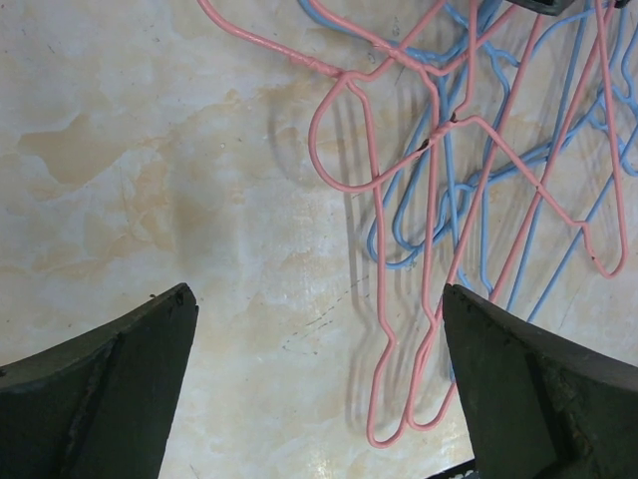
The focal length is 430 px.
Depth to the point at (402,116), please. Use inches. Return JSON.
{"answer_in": 10.4}
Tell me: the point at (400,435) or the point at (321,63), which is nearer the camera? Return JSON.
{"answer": "point at (321,63)"}
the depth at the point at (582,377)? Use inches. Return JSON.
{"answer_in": 2.8}
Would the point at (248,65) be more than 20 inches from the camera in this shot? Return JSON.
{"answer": false}
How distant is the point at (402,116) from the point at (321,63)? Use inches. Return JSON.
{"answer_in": 2.4}
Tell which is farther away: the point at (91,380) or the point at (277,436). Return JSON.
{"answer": "point at (277,436)"}
